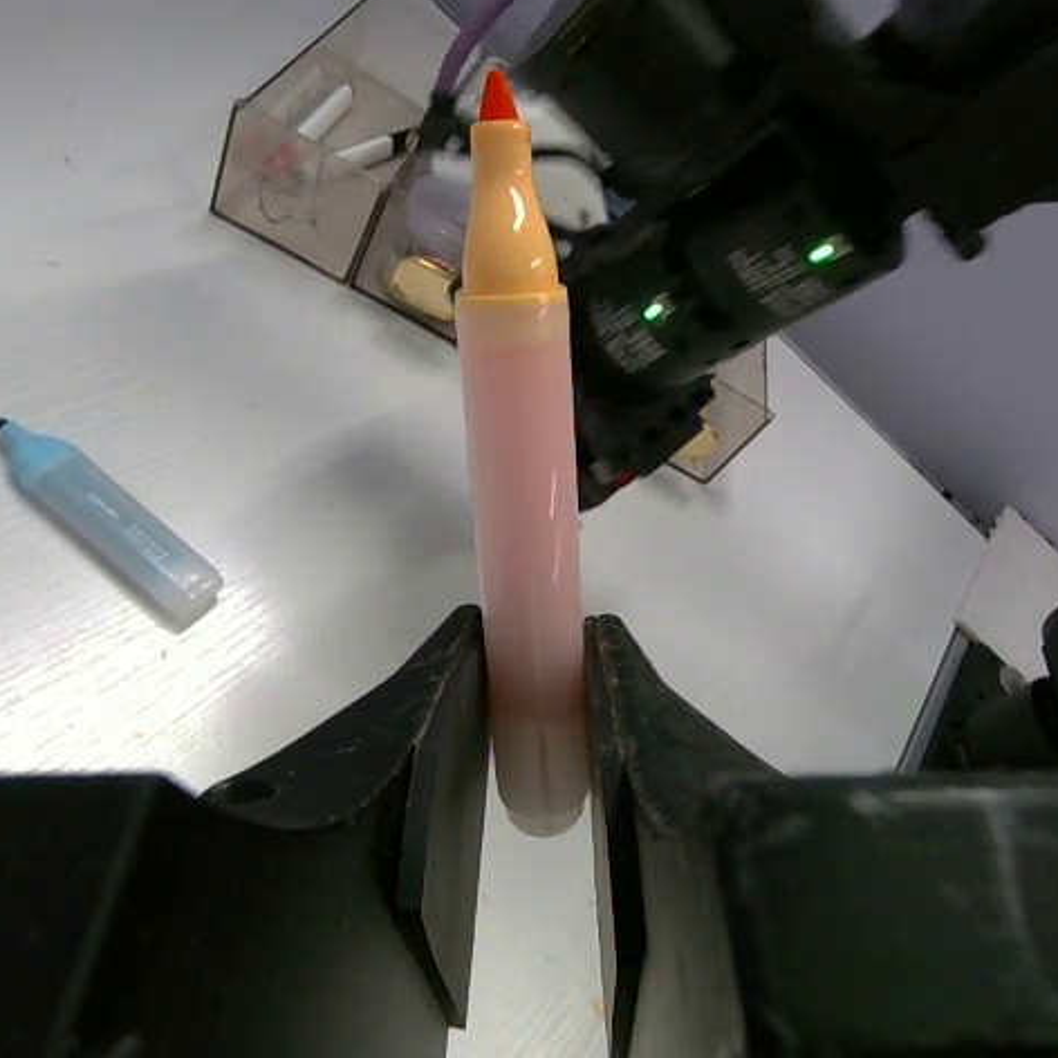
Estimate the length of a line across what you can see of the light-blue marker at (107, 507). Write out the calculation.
True span ≈ 2.3 cm
Opposite edges: (81, 537), (124, 489)
Span in pixels = √((124 - 81)² + (537 - 489)²) = 64 px
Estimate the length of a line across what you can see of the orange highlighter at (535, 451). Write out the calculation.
True span ≈ 1.4 cm
Opposite edges: (469, 455), (574, 450)
Span in pixels = √((574 - 469)² + (455 - 450)²) = 105 px
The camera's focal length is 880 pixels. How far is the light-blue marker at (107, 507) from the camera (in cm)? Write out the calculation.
Distance from the camera = focal length · true span / span in pixels = 880 · 2.3 / 64 = 31.6 cm
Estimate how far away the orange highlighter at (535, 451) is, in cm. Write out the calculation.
Distance from the camera = focal length · true span / span in pixels = 880 · 1.4 / 105 = 11.7 cm
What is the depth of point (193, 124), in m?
0.488
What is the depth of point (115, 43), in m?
0.494
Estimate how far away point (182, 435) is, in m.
0.367
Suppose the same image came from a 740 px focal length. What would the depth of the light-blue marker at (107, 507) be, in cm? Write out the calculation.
Distance from the camera = focal length · true span / span in pixels = 740 · 2.3 / 64 = 26.6 cm
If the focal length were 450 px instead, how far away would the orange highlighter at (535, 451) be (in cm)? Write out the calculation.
Distance from the camera = focal length · true span / span in pixels = 450 · 1.4 / 105 = 6.0 cm
